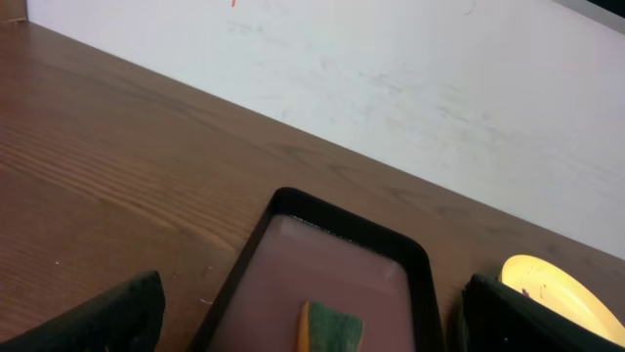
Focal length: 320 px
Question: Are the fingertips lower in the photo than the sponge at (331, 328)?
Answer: No

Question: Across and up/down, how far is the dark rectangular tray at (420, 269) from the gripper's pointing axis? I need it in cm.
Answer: 11.8 cm right / 17.7 cm down

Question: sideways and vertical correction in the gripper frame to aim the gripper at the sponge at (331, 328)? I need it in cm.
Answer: 1.3 cm right / 14.3 cm down

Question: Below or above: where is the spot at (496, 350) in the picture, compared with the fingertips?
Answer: Below

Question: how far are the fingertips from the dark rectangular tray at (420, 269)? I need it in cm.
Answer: Approximately 29.4 cm

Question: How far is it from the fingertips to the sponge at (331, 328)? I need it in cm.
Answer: Approximately 17.5 cm

